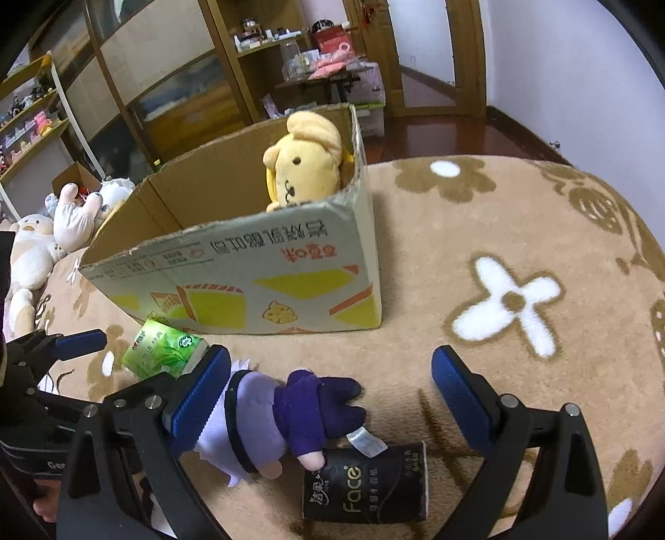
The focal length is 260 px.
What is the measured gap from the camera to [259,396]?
123mm

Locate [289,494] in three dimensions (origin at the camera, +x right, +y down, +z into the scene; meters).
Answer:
(-0.025, 0.134, 0.113)

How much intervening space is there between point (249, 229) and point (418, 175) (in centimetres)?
23.0

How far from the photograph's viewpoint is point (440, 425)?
121 millimetres

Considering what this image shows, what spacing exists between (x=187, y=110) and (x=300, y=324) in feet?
4.790

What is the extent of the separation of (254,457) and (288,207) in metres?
0.124

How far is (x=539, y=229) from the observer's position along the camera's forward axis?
179mm

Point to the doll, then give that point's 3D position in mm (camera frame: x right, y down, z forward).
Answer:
(266,420), at (-33, 74, 114)

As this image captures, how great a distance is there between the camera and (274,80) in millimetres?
1032

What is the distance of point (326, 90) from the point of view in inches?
44.89

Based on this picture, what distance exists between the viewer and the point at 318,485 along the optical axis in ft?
0.330

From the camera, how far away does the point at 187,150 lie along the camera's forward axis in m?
1.188

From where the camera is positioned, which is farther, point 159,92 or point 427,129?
point 427,129

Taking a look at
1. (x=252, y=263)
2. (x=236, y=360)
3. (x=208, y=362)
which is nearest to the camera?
(x=208, y=362)

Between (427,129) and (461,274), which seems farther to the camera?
(427,129)

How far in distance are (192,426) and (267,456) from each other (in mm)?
61

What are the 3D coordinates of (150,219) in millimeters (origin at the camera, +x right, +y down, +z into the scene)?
(-209, -65, 238)

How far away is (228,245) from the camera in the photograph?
0.369 feet
